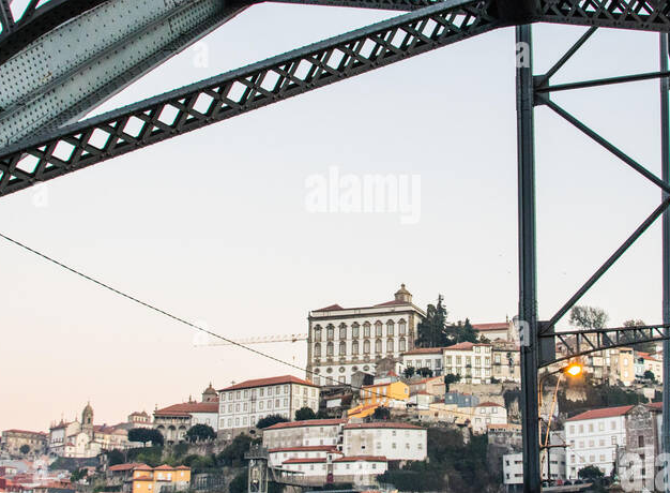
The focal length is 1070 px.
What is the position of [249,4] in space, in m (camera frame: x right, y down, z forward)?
(-1.36, -3.88, 17.18)

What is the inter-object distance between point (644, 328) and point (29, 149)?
20153 mm

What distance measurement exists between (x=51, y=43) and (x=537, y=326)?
48.1 feet

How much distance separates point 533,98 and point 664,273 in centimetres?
2116

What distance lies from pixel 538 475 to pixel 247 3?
12.8 meters

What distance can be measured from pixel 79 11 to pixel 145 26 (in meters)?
3.34

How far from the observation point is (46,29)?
11.6 m

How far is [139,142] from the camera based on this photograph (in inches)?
516

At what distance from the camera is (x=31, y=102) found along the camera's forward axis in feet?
44.1

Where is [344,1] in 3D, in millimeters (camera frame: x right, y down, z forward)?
(146, -3796, 16560)

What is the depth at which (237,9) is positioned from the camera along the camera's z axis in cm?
1717

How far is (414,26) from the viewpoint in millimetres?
14957

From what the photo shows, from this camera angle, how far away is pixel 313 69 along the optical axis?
48.1 feet

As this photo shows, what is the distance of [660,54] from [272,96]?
29.2m

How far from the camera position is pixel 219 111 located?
14.0 metres

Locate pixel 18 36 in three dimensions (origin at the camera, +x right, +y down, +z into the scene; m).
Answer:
(-3.23, -2.14, 11.01)

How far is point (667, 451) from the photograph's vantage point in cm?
4332

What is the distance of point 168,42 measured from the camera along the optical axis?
52.8ft
